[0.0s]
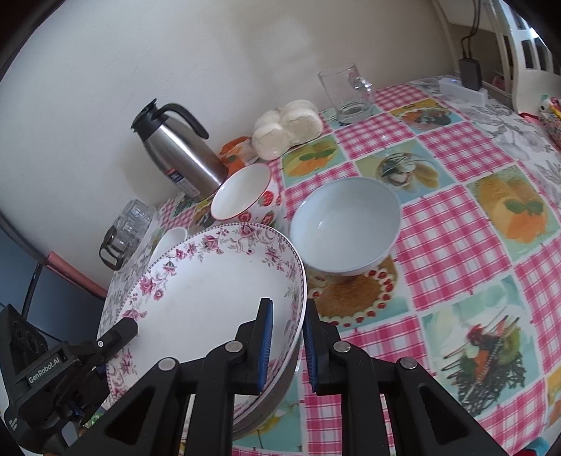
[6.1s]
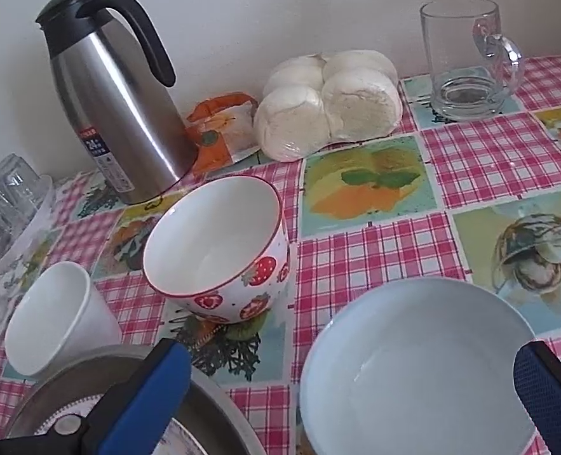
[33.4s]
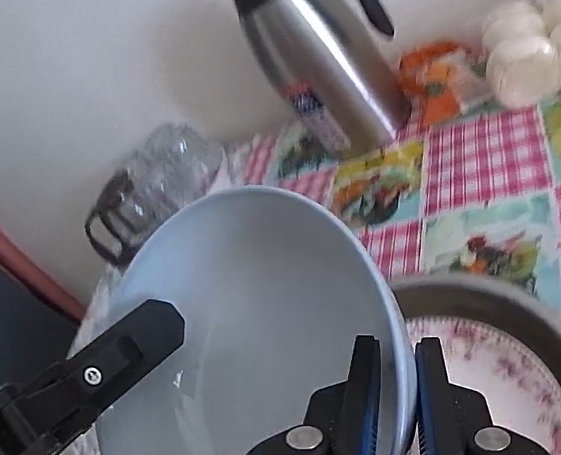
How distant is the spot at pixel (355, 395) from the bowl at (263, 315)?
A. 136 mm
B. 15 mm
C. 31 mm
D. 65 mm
D.
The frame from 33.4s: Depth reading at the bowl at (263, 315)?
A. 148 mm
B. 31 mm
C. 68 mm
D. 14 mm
A.
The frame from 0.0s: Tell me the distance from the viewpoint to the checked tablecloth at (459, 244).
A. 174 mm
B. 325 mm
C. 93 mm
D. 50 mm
A.
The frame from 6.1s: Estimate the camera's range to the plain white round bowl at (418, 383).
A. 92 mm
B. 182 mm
B.
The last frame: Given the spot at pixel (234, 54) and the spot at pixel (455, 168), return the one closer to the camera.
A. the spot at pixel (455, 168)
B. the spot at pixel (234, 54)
A.
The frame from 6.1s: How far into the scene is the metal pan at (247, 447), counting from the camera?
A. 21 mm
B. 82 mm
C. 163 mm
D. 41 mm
C.
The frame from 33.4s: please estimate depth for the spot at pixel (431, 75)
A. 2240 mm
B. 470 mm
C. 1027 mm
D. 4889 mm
B.
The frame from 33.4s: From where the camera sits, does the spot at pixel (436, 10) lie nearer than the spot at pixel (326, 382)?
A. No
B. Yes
A.
